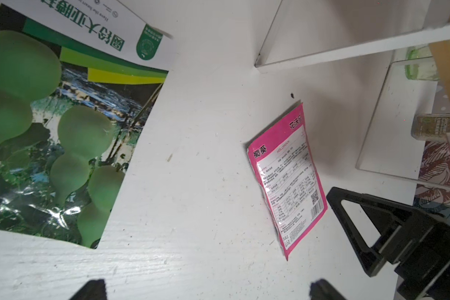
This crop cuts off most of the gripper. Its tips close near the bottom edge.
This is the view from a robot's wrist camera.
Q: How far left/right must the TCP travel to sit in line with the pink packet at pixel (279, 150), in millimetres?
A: Around 90 mm right.
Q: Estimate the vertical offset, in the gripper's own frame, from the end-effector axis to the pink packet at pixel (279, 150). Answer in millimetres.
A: Move the gripper 54 mm down.
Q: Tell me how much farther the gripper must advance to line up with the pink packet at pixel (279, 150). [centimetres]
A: Estimated 21.5 cm.
